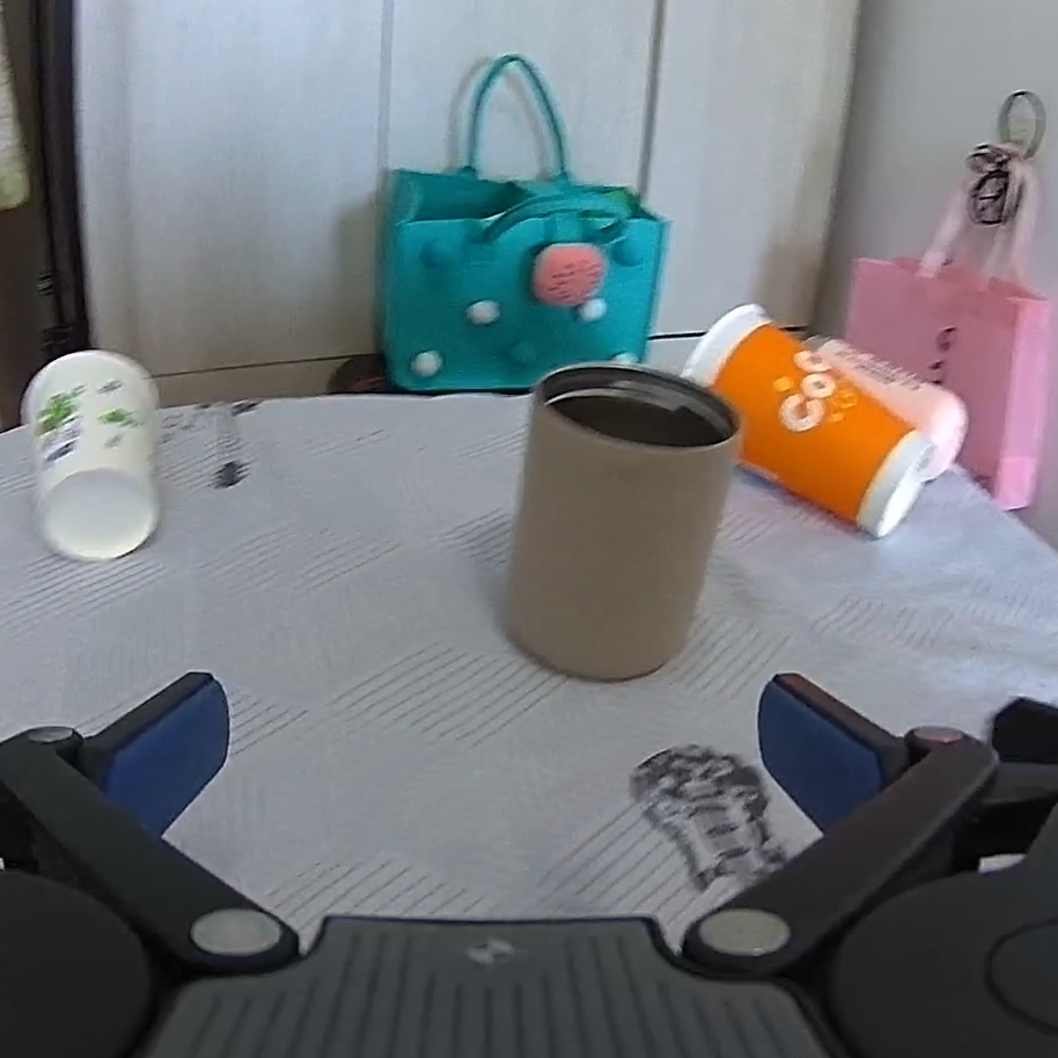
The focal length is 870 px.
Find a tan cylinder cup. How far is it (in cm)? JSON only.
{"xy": [631, 453], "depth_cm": 26.8}
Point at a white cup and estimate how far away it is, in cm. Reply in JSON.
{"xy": [90, 405], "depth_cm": 35.8}
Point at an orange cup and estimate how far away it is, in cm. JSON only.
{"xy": [817, 432], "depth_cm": 42.8}
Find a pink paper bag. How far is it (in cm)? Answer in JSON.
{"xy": [971, 332], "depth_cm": 90.1}
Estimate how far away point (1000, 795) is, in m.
0.080
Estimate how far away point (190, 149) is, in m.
0.868
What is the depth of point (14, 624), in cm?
31.3
